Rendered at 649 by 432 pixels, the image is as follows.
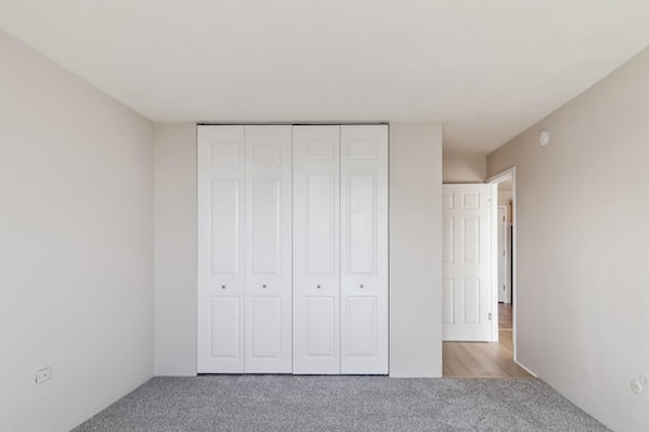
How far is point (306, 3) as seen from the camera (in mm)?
1726

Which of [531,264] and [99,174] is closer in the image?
[99,174]

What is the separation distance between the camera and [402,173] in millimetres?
3373

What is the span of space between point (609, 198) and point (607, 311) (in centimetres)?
79

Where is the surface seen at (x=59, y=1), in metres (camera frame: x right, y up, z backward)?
(-1.27, 1.02, -1.79)

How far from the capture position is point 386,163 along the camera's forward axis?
11.1 feet

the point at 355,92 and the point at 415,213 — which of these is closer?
the point at 355,92

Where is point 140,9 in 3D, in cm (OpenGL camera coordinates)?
(-90, 102, -182)

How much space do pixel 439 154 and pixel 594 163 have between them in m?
1.25

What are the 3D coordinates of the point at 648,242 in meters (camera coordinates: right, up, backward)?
(1.94, -0.16, -1.97)

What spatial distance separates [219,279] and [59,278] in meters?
1.32

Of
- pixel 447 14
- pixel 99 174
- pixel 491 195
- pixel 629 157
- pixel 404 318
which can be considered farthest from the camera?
pixel 491 195

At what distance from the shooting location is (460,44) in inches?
80.3

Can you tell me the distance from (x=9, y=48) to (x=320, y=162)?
2.24 m

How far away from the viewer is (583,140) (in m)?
2.64

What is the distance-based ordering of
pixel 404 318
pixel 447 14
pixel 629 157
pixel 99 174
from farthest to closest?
pixel 404 318
pixel 99 174
pixel 629 157
pixel 447 14

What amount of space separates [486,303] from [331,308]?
2.35 meters

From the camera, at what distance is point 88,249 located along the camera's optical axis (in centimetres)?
264

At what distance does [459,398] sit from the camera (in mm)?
2762

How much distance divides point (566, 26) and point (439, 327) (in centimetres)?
253

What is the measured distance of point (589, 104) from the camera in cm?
257

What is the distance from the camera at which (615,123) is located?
2.29 metres

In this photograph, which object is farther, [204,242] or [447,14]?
[204,242]
